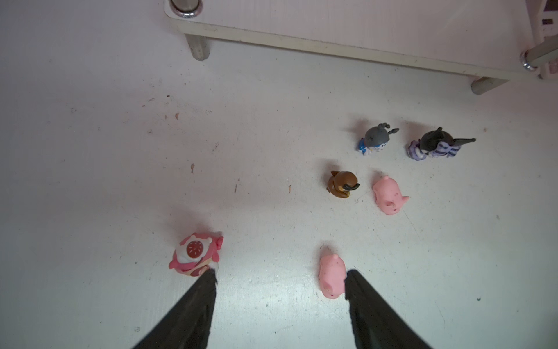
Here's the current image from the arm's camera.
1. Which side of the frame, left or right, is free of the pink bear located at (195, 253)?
right
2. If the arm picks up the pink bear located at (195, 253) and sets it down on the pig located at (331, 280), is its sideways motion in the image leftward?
no
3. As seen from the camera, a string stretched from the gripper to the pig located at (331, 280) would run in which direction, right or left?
right
